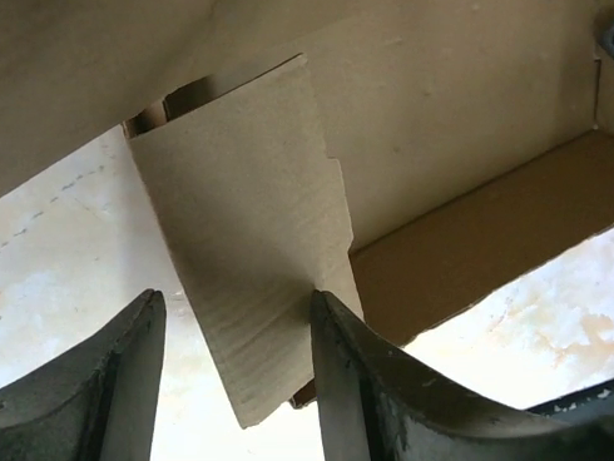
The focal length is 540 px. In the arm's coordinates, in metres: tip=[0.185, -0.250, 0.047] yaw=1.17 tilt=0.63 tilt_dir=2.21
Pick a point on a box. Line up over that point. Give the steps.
Box: pixel (387, 49)
Where the gripper would land: (235, 304)
Error right in the picture ≈ 0.066 m
Error up in the picture ≈ 0.066 m
Picture right, in the arm's axes = (cos(yaw), sin(yaw)) = (cos(1.17), sin(1.17)) = (0.390, 0.921)
Picture up, in the arm's axes = (-sin(yaw), cos(yaw)) = (-0.921, 0.390)
Move = error right · picture right + error up · picture up = 0.066 · (0.390, 0.921) + 0.066 · (-0.921, 0.390) = (-0.035, 0.087) m
Target = tip + move = (0.185, -0.250) + (-0.035, 0.087) = (0.150, -0.163) m
Distance to move = √((-0.035)² + 0.087²) = 0.094 m
Lined up to begin with (within 0.02 m)? 0.094 ≥ 0.02, so no
